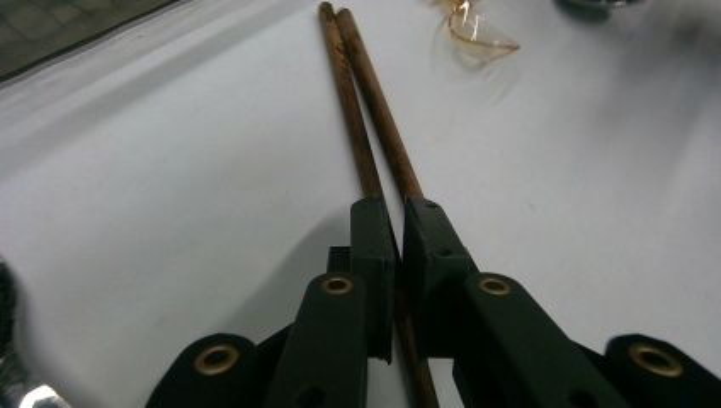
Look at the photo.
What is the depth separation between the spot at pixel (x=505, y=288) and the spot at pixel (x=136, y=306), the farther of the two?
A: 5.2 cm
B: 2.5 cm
B: 2.5 cm
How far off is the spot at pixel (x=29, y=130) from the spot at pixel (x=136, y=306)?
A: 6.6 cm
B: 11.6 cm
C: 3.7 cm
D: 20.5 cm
A: 6.6 cm
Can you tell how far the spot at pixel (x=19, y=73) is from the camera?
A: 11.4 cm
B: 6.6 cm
A: 11.4 cm
